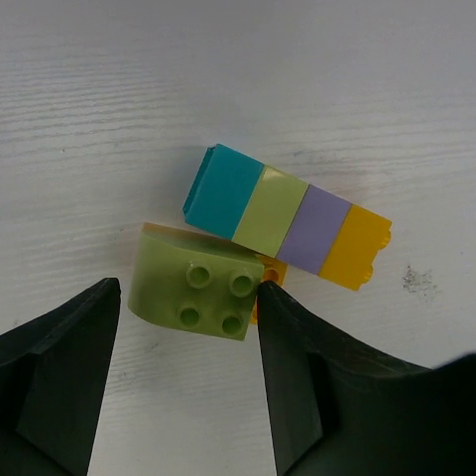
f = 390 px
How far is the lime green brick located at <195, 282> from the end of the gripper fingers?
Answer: 0.6in
